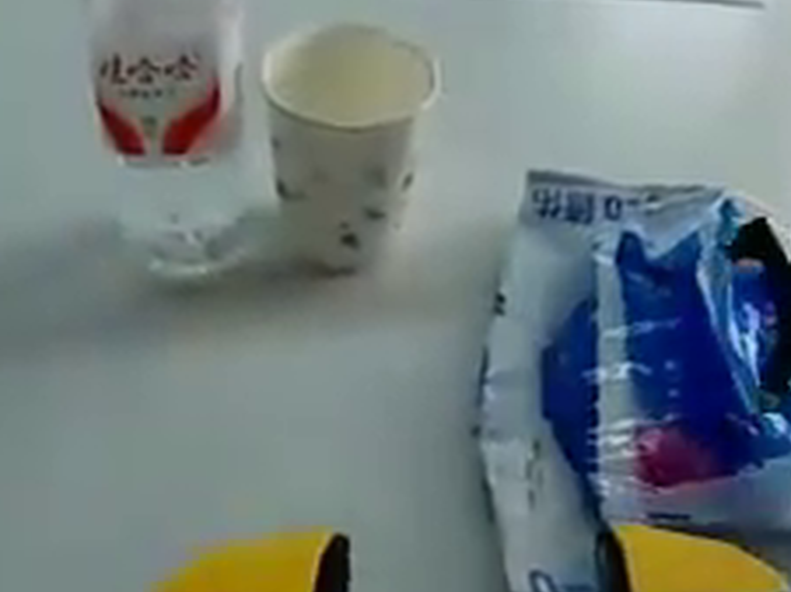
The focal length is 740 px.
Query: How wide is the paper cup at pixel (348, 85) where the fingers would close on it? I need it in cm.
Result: Probably around 4.9 centimeters.
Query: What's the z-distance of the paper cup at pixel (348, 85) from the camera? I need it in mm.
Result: 298 millimeters.
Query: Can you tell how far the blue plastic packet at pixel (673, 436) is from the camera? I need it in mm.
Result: I'd estimate 234 millimeters.
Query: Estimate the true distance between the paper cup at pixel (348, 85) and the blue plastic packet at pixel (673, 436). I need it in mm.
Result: About 185 millimeters, straight-line.
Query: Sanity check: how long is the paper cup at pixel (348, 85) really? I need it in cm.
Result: About 9.9 centimeters.
